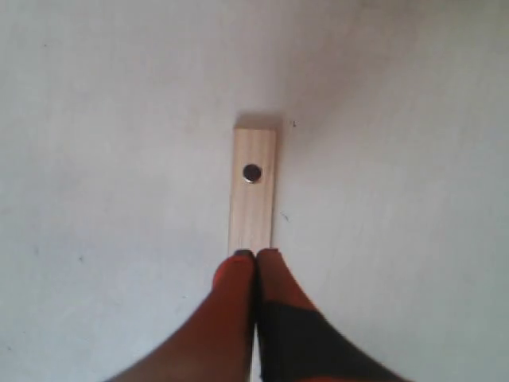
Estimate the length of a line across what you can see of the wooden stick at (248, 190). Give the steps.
Actual size ≈ 1.8 cm
Edge pixels: (231, 190), (273, 192)
Size in pixels = √((273 − 231)² + (192 − 190)²) = 42 px
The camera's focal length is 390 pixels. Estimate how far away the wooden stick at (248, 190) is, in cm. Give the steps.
Distance = focal length × actual size ÷ size in pixels = 390 × 1.8 ÷ 42 = 16.7 cm
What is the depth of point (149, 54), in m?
0.158
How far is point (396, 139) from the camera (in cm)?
16.3
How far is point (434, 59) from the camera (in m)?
0.158
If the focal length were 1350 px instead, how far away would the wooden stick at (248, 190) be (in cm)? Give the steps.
Distance = focal length × actual size ÷ size in pixels = 1350 × 1.8 ÷ 42 = 57.9 cm
